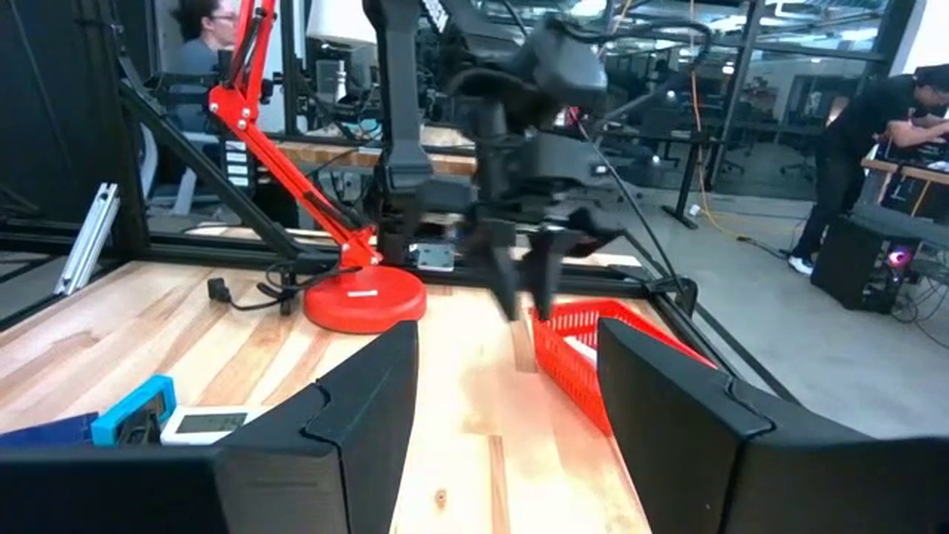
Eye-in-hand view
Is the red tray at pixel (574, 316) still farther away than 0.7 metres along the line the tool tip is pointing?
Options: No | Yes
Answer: No
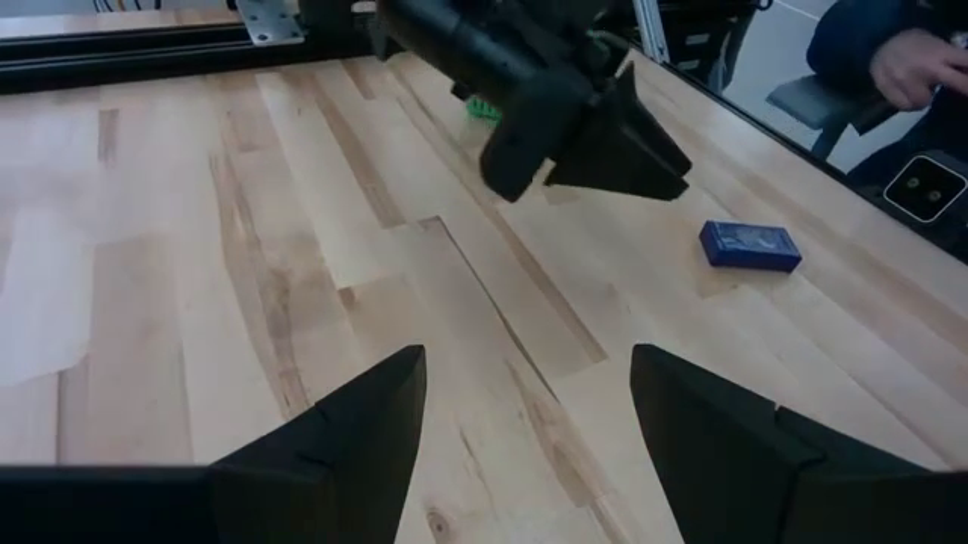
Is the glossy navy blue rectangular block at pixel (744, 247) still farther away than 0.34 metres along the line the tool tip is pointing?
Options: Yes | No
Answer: No
